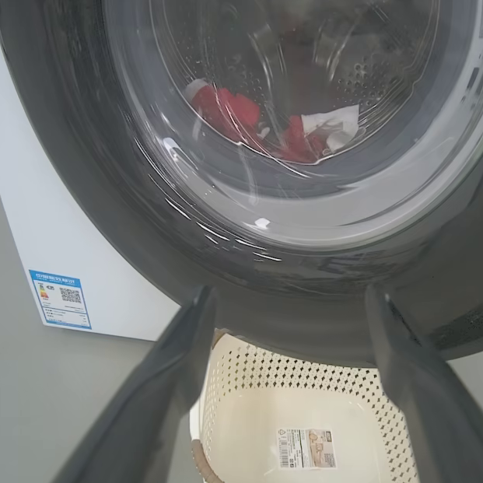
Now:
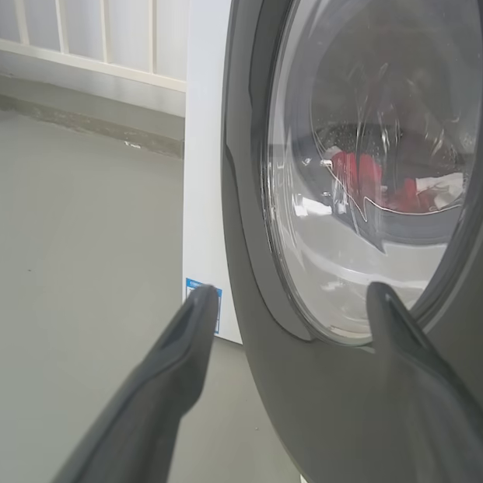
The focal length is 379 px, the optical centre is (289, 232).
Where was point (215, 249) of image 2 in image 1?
[53, 231]
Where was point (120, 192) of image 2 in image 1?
out of view
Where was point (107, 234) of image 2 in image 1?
out of view
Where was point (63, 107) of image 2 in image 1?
out of view
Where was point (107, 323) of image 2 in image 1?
out of view
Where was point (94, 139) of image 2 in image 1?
out of view
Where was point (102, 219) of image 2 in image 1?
out of view
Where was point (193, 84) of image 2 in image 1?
out of view
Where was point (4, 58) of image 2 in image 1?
out of view
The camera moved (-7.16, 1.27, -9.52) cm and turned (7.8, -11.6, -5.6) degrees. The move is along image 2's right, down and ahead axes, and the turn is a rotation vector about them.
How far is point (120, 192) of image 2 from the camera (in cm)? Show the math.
Match in image 1: out of view, so can't triangulate
Depth by eye ≈ 108.9 cm
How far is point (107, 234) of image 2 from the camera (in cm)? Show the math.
Match in image 1: out of view, so can't triangulate
Depth by eye ≈ 92.1 cm
